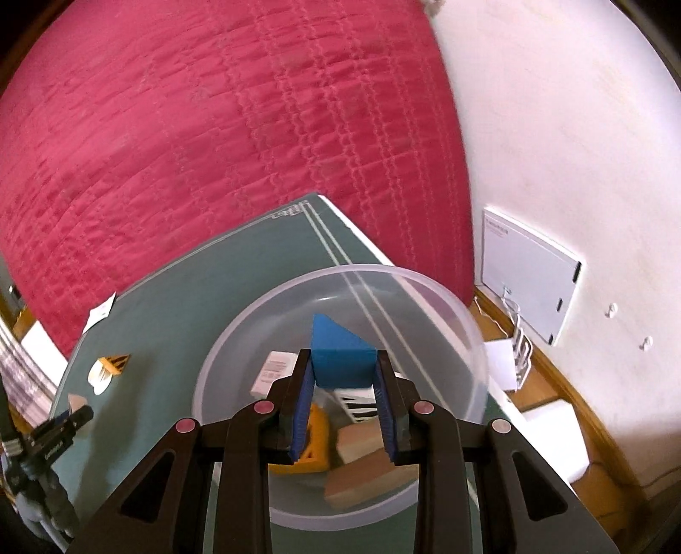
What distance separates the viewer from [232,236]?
55.8 centimetres

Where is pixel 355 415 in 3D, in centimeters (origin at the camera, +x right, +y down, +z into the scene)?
(0.9, 8.1, 15.9)

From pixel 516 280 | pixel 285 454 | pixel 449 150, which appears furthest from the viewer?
pixel 516 280

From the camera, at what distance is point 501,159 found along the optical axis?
1.917 ft

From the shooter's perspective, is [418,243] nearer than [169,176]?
No

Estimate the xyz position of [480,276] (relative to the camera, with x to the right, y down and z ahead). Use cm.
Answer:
(55.4, -5.7, 94.7)

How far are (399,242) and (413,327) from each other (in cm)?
60.1

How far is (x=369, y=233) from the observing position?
74.0 cm

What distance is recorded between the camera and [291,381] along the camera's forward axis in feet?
0.305

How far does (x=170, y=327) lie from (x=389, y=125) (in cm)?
68.2

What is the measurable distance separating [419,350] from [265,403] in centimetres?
15.3

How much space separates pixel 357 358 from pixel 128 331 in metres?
0.503

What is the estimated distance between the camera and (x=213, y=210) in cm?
59.0

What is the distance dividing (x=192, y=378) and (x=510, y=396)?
0.938 meters

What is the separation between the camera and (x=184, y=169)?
51.3cm

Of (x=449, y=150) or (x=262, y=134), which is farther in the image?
(x=449, y=150)

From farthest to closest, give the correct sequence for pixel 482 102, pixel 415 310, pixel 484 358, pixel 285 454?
pixel 482 102
pixel 415 310
pixel 484 358
pixel 285 454

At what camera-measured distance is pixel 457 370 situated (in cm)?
17.7

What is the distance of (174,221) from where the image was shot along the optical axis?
0.566 m

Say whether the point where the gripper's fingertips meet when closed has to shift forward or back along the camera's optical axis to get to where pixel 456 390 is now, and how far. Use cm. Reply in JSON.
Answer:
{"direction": "forward", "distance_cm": 3.6}

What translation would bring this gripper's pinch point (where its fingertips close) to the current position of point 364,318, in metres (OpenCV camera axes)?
(0.020, -0.010, 0.120)

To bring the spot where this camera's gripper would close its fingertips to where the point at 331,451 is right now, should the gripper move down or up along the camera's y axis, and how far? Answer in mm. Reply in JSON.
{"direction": "down", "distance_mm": 69}

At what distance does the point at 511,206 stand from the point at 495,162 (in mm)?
141

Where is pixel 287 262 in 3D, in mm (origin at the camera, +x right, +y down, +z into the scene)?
(-80, -42, 381)

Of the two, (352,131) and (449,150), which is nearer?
(352,131)

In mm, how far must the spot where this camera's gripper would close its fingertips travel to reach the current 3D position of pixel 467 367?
104

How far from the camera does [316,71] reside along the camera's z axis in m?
0.477
